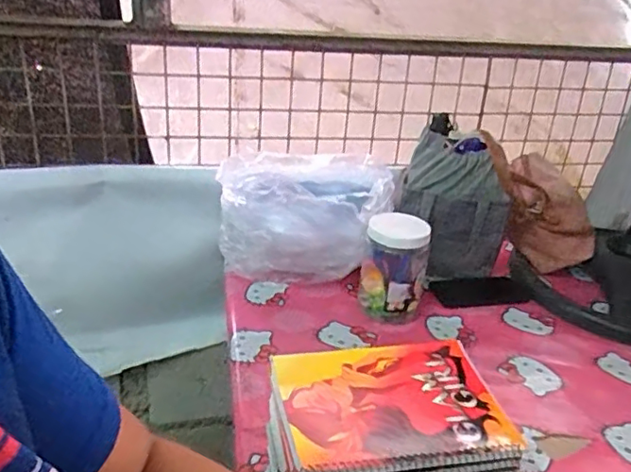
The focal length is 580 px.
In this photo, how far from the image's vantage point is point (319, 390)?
21.54 inches

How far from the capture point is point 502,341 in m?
0.919

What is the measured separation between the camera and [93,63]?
99.8cm

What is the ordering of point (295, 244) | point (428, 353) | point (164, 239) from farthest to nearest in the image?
point (164, 239) → point (295, 244) → point (428, 353)

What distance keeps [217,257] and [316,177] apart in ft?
0.835

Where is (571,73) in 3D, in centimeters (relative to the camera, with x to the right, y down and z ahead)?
(52.0, -33.0, 118.2)

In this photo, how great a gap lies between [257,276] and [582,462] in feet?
1.852

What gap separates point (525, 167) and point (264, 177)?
0.545 meters

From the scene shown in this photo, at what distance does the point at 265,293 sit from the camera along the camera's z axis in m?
0.990

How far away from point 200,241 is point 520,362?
0.606 metres

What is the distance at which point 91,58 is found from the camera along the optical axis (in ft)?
3.256

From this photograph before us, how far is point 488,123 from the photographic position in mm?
1204

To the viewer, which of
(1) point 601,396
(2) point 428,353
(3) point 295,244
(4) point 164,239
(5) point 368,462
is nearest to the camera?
(5) point 368,462

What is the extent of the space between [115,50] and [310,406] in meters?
0.737

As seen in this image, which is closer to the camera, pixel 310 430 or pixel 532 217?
pixel 310 430

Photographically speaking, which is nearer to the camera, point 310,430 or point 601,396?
point 310,430

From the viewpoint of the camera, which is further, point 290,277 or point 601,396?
point 290,277

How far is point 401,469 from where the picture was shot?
1.540 ft

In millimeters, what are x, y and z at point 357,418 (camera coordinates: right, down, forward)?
(37, 161, 513)

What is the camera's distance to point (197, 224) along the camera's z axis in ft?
3.620

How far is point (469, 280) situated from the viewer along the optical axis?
109.1 centimetres

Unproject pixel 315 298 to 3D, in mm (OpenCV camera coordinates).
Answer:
(1, 107, 991)

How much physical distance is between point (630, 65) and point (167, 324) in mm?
1081
